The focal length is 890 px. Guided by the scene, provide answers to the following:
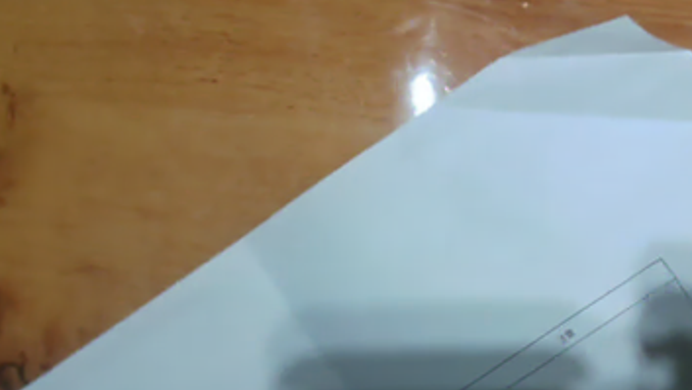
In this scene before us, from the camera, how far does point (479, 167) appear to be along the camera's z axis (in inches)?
11.26

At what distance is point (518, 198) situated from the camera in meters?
0.28

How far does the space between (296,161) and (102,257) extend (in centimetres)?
7.2

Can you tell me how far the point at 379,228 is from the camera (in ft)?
0.95

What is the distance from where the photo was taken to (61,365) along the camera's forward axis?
292 millimetres

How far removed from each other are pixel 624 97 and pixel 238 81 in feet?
0.41

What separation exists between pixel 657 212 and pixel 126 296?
17.5cm

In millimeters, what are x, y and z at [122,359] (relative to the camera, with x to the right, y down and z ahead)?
(-73, 54, 291)

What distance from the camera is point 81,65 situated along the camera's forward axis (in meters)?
0.30

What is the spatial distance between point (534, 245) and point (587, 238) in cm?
1.7

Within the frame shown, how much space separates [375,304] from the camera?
11.31 inches

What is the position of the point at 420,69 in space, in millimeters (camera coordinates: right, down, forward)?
(25, -41, 294)

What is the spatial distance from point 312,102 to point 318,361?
0.09m

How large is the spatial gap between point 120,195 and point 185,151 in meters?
0.03

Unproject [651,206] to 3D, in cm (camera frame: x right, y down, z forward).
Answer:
(9.8, 0.4, 28.2)

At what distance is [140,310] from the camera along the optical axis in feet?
0.96

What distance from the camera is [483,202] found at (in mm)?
286

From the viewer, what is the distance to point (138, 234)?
296 millimetres
